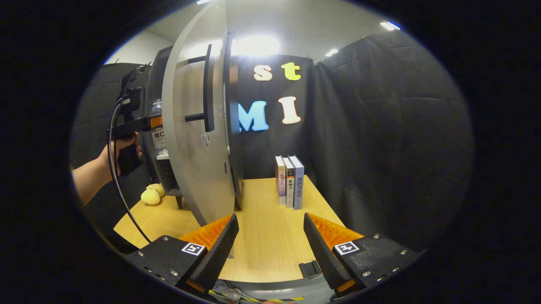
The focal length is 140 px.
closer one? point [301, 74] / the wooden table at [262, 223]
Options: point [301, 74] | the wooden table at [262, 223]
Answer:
the wooden table at [262, 223]
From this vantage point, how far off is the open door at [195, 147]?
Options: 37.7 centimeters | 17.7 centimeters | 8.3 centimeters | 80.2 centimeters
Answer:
17.7 centimeters
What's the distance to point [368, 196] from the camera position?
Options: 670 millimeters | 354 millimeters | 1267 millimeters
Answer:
670 millimeters
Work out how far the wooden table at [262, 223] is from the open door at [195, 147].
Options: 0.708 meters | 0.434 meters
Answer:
0.434 meters
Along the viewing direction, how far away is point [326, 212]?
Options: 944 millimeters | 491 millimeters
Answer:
491 millimeters
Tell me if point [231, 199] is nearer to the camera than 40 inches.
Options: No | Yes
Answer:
Yes
